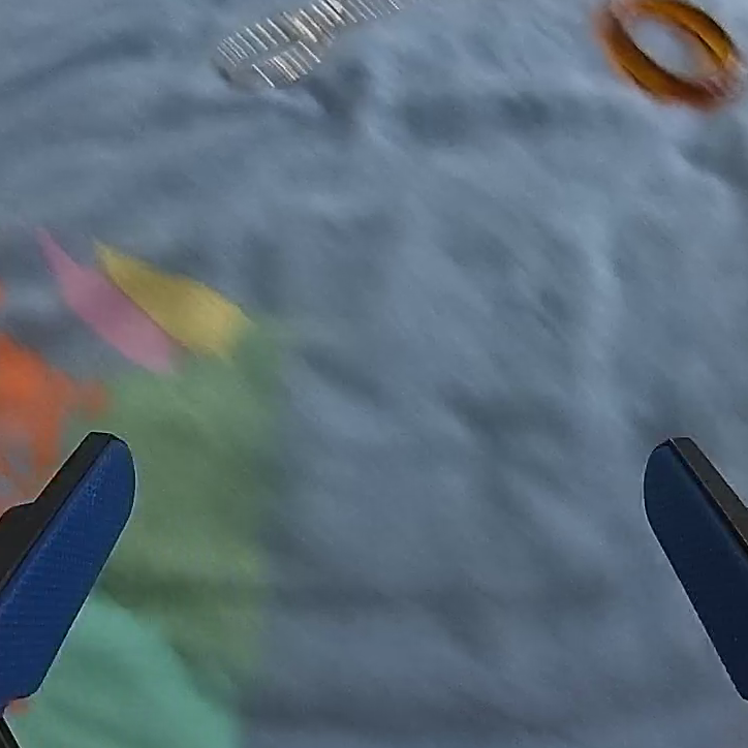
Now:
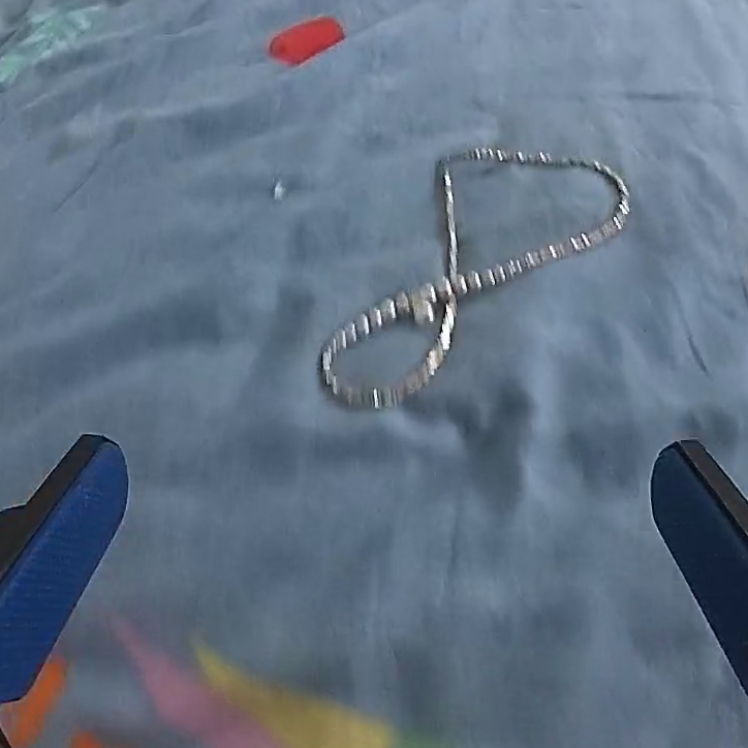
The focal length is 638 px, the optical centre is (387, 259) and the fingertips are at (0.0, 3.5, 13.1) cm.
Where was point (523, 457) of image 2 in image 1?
[363, 115]
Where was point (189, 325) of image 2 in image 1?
[125, 47]
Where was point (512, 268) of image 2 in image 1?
[381, 11]
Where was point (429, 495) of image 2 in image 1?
[287, 137]
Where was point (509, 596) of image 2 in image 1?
[343, 207]
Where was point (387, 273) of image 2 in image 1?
[277, 7]
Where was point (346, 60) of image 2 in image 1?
out of view
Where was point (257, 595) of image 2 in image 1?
[149, 205]
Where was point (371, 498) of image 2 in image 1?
[243, 139]
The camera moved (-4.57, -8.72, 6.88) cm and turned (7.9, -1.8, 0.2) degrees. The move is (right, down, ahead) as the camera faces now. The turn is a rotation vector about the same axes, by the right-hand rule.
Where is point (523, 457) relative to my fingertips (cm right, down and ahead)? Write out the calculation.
Same point in image 1: (363, 115)
Lens distortion: small
Corrected for the turn = (363, 115) rotated by (-7.9, 1.8, -0.2) degrees = (383, 205)
Shift in y = 205 - 457 = -252 px
Pixels from centre = 205 - 259 = -54 px
Depth = (focal length * move down - pixels from centre * move ahead) / shift = (638 * (-8.72) - (-54) * 6.88) / (-252) = (-5563.36 - (-371.52)) / (-252) = -5191.84 / (-252) = 20.6 cm
Right of the camera: about 4.6 cm
Down from the camera: about 6.7 cm
Offset = (right, down, depth) - fingertips = (4.6, 6.7, 20.6) - (0.0, 3.5, 13.1) = (4.6, 3.2, 7.5) cm
Is that point where the fingertips would close? no
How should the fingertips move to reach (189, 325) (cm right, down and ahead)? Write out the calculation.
Same point in image 1: (125, 47)
Lens distortion: too large to triangulate
Depth by eye: about 22.5 cm
Right of the camera: about -7.3 cm
Down from the camera: about 2.4 cm
Offset = (right, down, depth) - fingertips = (-7.3, 2.4, 22.5) - (0.0, 3.5, 13.1) = (-7.3, -1.1, 9.4) cm
Is that point where the fingertips would close? no
